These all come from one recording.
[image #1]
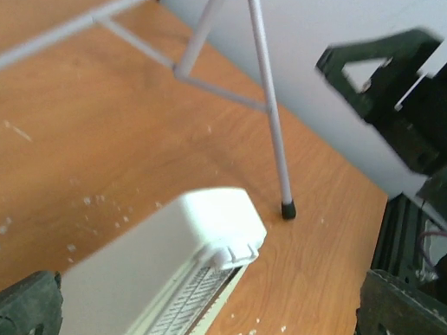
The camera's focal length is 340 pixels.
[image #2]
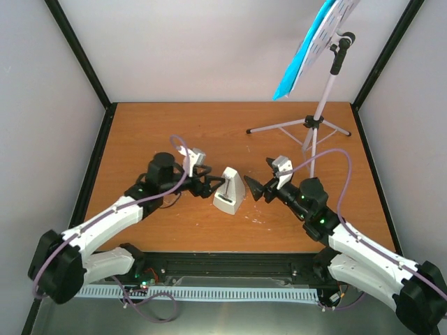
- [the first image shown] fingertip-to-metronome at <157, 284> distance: 5.7 cm.
